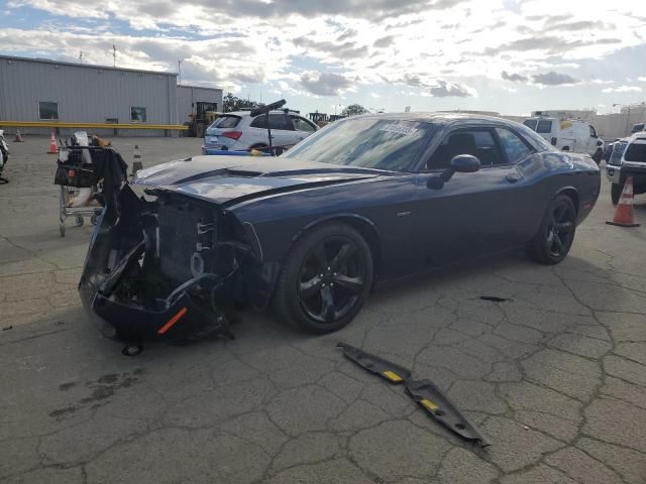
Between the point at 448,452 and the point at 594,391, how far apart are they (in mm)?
1141

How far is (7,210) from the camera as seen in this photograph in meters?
7.86

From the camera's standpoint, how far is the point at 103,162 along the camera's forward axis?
3.91m

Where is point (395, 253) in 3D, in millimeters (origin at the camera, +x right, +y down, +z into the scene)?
(550, 88, 3939)

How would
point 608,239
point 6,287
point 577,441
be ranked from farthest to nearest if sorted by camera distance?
point 608,239, point 6,287, point 577,441

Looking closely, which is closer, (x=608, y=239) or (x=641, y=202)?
(x=608, y=239)

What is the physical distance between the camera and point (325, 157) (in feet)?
14.5

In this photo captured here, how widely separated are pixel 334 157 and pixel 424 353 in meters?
1.84

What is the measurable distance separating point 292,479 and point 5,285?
350 cm

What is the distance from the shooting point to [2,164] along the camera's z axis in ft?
35.2

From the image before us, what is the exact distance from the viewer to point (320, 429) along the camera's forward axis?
2551mm

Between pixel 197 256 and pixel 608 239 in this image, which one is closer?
pixel 197 256

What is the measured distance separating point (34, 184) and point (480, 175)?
979 cm

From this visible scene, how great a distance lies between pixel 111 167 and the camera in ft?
12.8

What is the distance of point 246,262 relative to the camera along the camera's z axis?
3314 millimetres

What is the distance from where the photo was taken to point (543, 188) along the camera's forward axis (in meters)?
5.12

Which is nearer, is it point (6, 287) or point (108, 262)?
point (108, 262)

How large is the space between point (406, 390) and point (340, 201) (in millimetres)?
1342

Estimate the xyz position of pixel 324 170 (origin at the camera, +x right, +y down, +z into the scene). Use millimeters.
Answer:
(11, -538, 3914)

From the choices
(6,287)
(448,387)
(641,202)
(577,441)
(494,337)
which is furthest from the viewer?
(641,202)

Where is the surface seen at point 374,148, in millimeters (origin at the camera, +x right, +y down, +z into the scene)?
(434, -779, 4316)

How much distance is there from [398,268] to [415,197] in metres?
0.57

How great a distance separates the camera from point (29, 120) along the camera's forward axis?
94.5 feet
